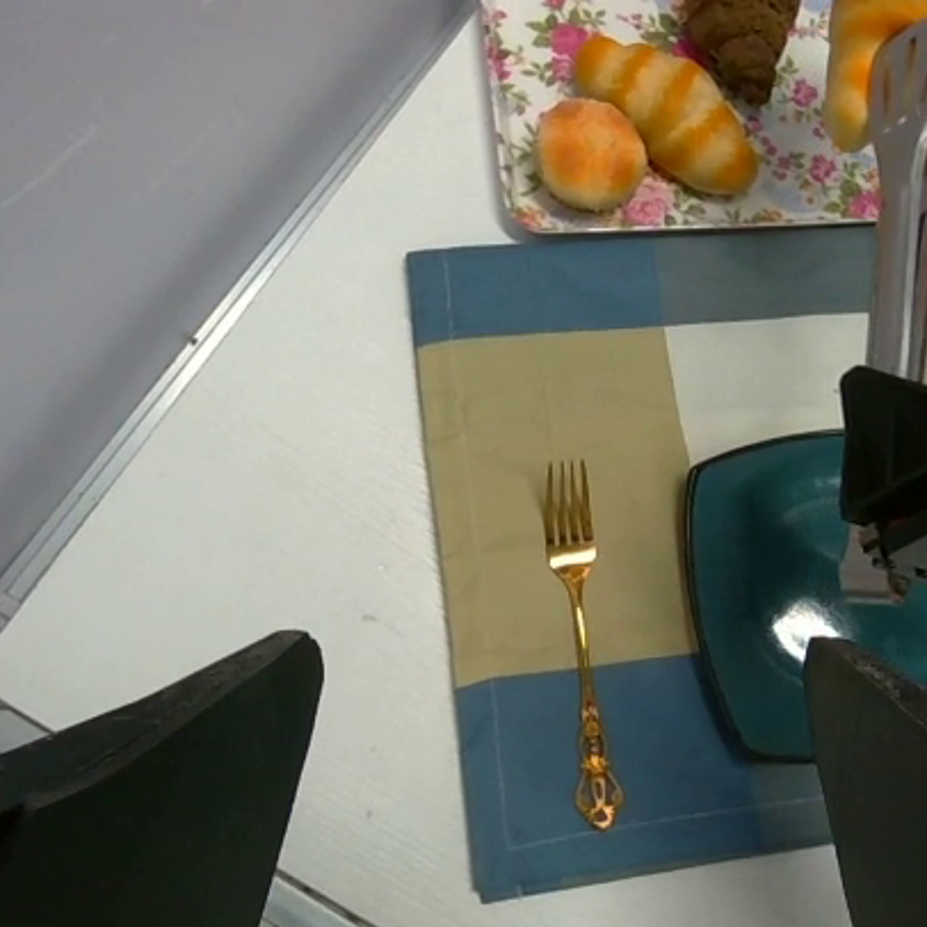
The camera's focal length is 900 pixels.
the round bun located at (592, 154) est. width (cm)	6.6
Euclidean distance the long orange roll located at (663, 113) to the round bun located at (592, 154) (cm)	5.5
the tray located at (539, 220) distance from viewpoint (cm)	54.1
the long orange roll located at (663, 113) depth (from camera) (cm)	53.1
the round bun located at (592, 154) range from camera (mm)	516
